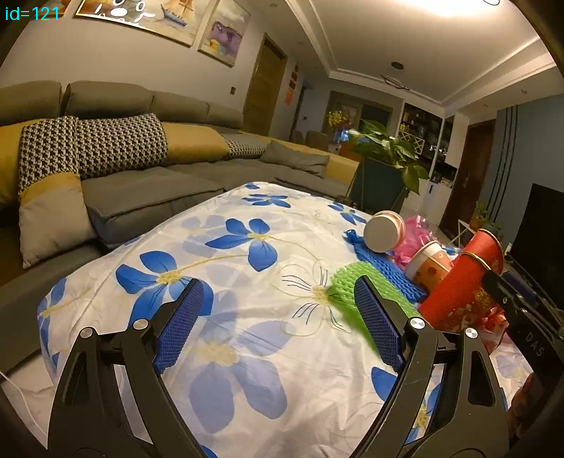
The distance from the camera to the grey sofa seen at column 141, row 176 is 81.7 cm.
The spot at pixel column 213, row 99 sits 193.3 cm from the camera.
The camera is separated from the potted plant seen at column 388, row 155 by 52.2 cm.
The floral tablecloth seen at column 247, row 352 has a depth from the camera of 12.5 cm.
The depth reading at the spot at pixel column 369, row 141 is 51.9 cm.
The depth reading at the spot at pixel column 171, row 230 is 23.4 cm.
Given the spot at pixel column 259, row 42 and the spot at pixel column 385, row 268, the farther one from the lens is the spot at pixel column 259, row 42.
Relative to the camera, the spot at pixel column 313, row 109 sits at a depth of 463.5 cm.
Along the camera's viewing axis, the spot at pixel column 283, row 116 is 370.9 cm out.
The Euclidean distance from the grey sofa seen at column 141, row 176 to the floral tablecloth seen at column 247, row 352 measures 97.2 cm.
